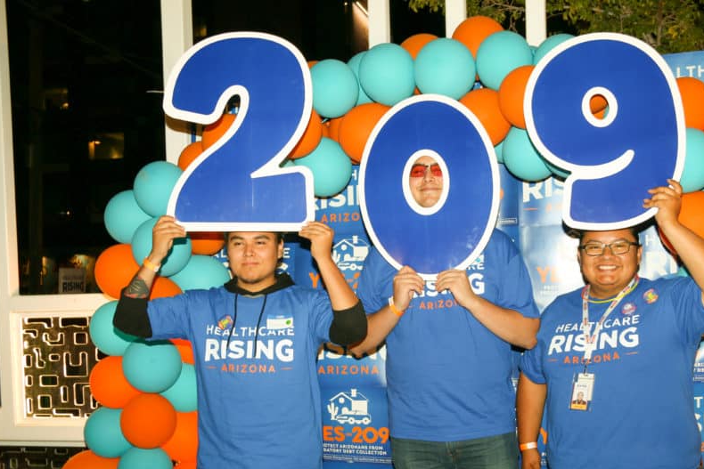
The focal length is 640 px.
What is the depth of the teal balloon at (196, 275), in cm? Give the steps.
Edges: (171, 277), (229, 274)
Real size ~ 26.2 cm
Size in the image = sqrt((229 - 171)**2 + (277 - 274)**2) = 58 px
Distance = focal length * real size / size in the image = 640 * 26.2 / 58 = 289.1 cm
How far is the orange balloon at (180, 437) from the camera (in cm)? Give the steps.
Edges: (180, 412), (180, 462)
Real size ~ 22.4 cm
Size in the image = 462 - 412 = 50 px
Distance = focal length * real size / size in the image = 640 * 22.4 / 50 = 286.7 cm
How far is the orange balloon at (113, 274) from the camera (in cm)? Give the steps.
Edges: (130, 245), (98, 288)
Real size ~ 23.7 cm
Size in the image = sqrt((130 - 98)**2 + (288 - 245)**2) = 54 px
Distance = focal length * real size / size in the image = 640 * 23.7 / 54 = 280.9 cm
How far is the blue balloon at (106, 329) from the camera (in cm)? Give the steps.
Edges: (97, 308), (122, 355)
Real size ~ 23.7 cm
Size in the image = sqrt((122 - 97)**2 + (355 - 308)**2) = 53 px
Distance = focal length * real size / size in the image = 640 * 23.7 / 53 = 286.2 cm
